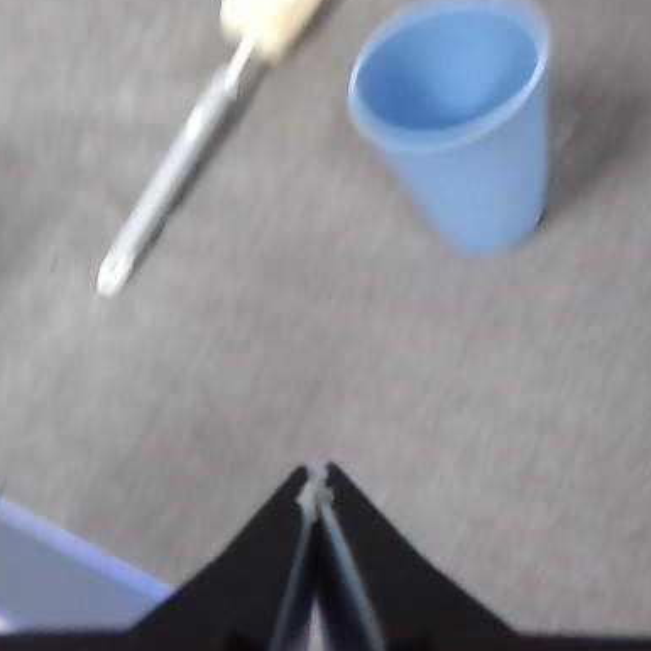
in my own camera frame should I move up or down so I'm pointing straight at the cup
up
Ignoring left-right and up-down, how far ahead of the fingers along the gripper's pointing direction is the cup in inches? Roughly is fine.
11in
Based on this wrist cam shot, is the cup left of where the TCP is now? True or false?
false
